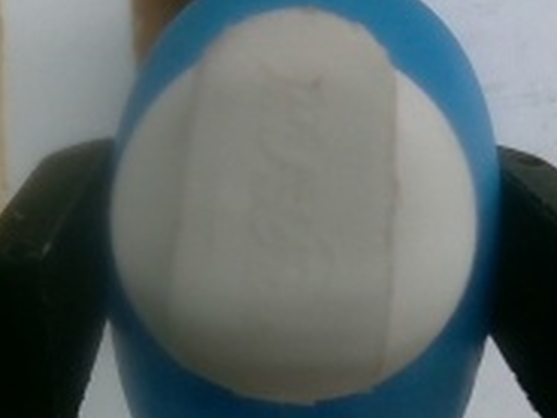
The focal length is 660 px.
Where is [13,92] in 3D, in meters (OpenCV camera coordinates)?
(-0.186, -0.082, 0.443)

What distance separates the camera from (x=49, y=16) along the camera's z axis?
44.2cm

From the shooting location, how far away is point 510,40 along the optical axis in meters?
0.428

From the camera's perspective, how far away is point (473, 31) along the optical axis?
428 millimetres

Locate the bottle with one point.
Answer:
(295, 213)

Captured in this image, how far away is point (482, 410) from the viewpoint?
1.394 feet

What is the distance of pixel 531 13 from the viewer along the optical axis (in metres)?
0.428

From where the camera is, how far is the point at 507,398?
42.5cm

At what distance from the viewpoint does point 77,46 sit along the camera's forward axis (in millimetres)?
441

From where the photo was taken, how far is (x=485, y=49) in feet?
1.404
